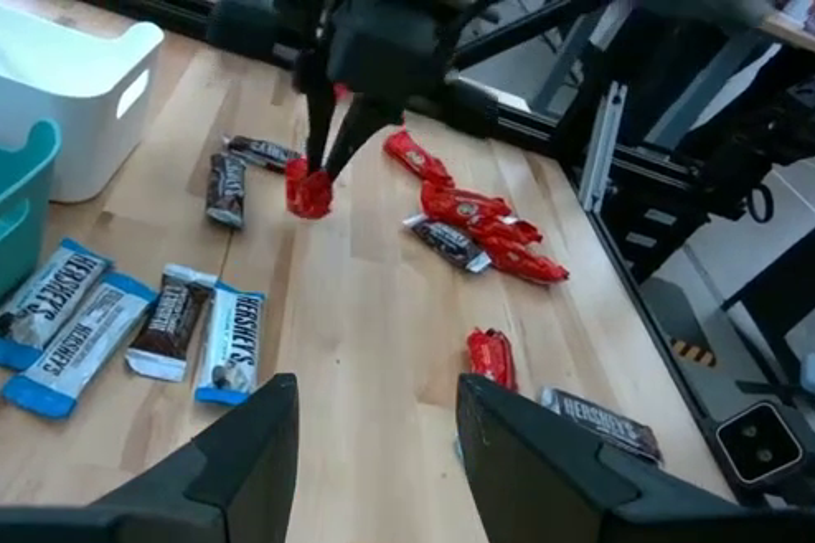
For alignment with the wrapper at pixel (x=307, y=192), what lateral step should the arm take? 2.7 cm to the left
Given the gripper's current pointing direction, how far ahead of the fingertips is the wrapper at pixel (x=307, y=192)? approx. 27.5 cm
